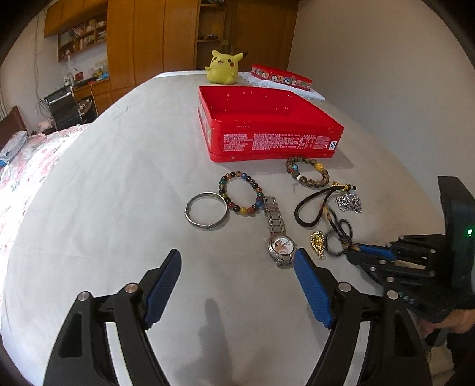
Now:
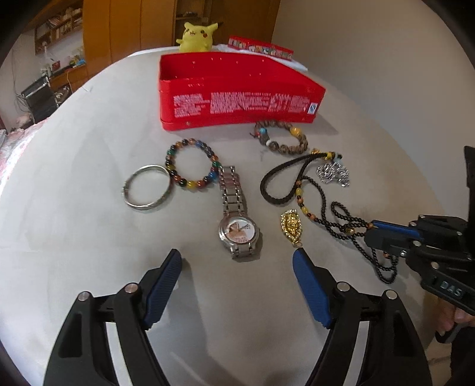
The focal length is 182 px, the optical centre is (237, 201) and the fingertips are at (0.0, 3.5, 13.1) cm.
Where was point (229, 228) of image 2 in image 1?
[275, 244]
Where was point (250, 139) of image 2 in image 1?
[284, 173]
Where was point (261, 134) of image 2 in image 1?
[293, 171]
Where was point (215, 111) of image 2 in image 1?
[256, 148]
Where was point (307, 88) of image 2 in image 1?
[329, 129]
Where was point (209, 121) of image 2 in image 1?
[250, 156]
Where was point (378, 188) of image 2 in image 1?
[385, 215]
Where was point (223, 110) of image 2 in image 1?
[262, 147]
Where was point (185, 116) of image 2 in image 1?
[232, 151]
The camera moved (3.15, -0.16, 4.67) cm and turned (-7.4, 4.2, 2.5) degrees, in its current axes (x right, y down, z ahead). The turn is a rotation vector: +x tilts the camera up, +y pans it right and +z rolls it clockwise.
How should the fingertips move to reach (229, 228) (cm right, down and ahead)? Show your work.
Same point in image 1: (275, 244)
Lens distortion: small
Corrected for the turn = (275, 244) rotated by (7.4, -4.2, -2.5) degrees = (262, 218)
Parallax in x = 262 - 229 = 33 px
Pixels from centre = 262 - 237 = 25 px
Depth = (focal length × move right - pixels from centre × move ahead) / parallax = (182 × 3.15 - 25 × 4.67) / 33 = (573.3 - 116.75) / 33 = 456.55 / 33 = 13.8 cm
Right of the camera = (x - centre x) × depth / focal length = (229 - 237) × 13.8 / 182 = -0.6 cm
Down from the camera = (y - centre y) × depth / focal length = (228 - 201) × 13.8 / 182 = 2.0 cm
Offset = (right, down, depth) - fingertips = (-0.6, 2.0, 13.8) - (0.0, 3.5, 13.1) = (-0.6, -1.5, 0.7) cm
Would closing now pinch that exact spot? maybe
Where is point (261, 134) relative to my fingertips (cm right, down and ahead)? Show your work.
Same point in image 1: (293, 171)
Lens distortion: too large to triangulate
Depth by eye ≈ 20.3 cm
Right of the camera ≈ 2.8 cm
Down from the camera ≈ -7.9 cm
Offset = (right, down, depth) - fingertips = (2.8, -7.9, 20.3) - (0.0, 3.5, 13.1) = (2.8, -11.4, 7.2) cm
Would closing now pinch that exact spot? no
